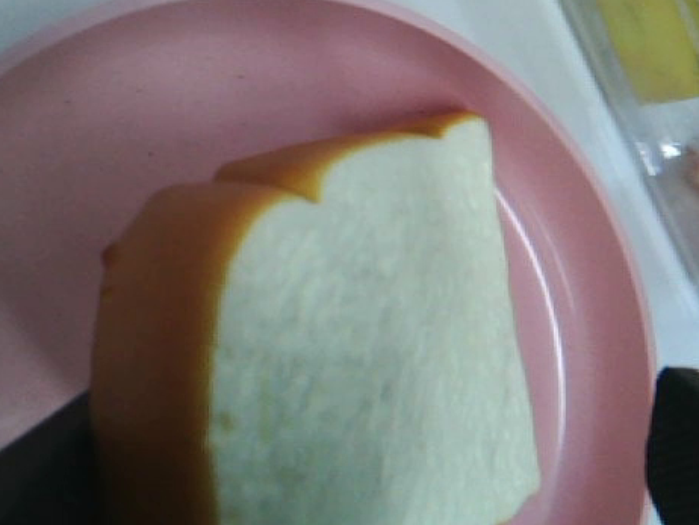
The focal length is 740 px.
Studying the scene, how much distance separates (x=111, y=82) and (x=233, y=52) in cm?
2.9

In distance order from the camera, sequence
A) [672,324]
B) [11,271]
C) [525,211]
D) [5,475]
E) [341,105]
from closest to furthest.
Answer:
1. [5,475]
2. [11,271]
3. [341,105]
4. [525,211]
5. [672,324]

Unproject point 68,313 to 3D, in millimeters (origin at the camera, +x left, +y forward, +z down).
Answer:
(61, 171, 11)

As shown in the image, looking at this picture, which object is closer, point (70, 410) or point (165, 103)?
point (70, 410)

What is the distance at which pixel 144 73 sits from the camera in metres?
0.17

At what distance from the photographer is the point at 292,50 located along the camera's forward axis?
18.0 centimetres

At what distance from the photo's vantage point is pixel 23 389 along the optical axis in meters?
0.17

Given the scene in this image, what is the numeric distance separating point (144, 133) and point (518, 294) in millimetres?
114

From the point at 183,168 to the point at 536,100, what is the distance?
0.09m

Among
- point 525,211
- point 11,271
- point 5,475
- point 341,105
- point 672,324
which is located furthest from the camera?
point 672,324

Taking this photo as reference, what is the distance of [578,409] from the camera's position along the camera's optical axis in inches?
9.10

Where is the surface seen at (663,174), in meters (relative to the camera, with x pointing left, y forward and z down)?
(-0.111, 0.258, -0.031)

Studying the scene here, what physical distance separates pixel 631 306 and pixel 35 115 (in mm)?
163

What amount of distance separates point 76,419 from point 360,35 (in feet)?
0.38

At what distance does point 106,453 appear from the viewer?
101mm

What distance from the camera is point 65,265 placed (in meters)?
0.17

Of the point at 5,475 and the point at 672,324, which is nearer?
the point at 5,475

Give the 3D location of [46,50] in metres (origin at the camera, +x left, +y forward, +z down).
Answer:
(0.057, 0.145, -0.040)

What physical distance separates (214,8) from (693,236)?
187mm

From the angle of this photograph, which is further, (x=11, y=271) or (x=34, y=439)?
(x=11, y=271)

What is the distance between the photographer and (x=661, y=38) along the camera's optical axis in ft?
0.72

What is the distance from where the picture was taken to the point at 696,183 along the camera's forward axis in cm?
24.6

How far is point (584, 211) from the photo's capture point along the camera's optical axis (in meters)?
0.21
